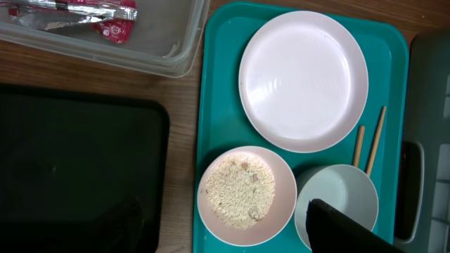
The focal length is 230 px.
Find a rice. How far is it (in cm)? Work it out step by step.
Position in the image: (240, 187)
Edges: (216, 213), (266, 164)
Span in pixels = sqrt((266 - 216)^2 + (213 - 164)^2) = 70 px
True span ≈ 9.2 cm
Distance from the camera = focal length * true span / span in pixels = 230 * 9.2 / 70 = 30.2 cm
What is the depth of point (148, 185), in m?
0.290
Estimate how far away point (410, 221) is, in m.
0.336
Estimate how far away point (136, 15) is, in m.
0.252
